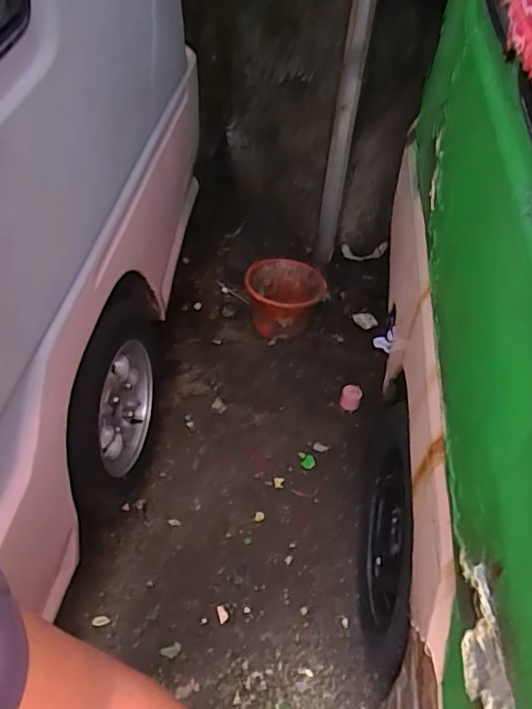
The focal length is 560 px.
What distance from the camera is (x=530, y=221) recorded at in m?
0.575

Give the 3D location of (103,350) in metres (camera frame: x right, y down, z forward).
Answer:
(-0.405, -0.010, 1.387)

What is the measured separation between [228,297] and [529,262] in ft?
4.744

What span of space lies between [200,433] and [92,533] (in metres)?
0.390

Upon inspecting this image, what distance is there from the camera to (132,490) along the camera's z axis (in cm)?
128.8

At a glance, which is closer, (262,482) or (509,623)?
(509,623)

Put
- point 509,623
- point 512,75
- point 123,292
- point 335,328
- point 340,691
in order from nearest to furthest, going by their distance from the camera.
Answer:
point 509,623, point 512,75, point 340,691, point 123,292, point 335,328

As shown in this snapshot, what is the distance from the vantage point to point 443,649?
0.680 metres

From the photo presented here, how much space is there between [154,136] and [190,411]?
77.4 cm

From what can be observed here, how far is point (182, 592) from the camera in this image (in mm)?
1318

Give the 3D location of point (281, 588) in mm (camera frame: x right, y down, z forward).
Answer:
(37, 554, 1321)

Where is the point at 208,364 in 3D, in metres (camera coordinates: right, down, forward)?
(-0.182, 0.032, 1.770)

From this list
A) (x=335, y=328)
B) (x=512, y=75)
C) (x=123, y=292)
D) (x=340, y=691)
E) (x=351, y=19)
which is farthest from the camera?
(x=335, y=328)

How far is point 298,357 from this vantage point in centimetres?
181.8

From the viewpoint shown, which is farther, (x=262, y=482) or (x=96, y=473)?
(x=262, y=482)

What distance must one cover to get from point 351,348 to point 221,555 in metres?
0.793

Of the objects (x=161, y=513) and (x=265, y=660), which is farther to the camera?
(x=161, y=513)

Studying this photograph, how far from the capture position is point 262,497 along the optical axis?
1476 mm

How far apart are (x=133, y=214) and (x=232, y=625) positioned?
3.069 feet

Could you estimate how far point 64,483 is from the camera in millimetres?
1022

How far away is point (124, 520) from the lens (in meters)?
1.417

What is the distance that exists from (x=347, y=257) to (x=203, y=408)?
0.840m

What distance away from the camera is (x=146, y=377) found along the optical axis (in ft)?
4.624
